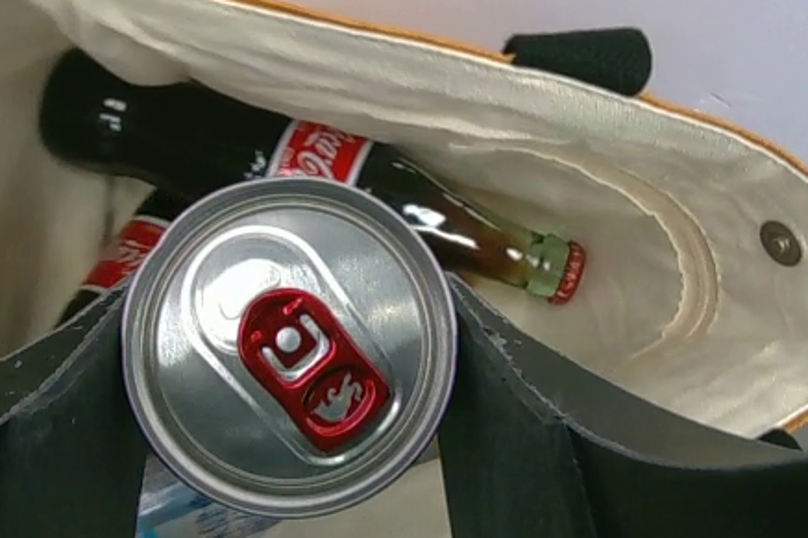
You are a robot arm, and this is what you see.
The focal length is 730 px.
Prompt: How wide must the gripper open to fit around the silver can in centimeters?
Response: 5.0 cm.

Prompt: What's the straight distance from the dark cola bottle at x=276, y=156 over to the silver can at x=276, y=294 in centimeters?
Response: 19.6 cm.

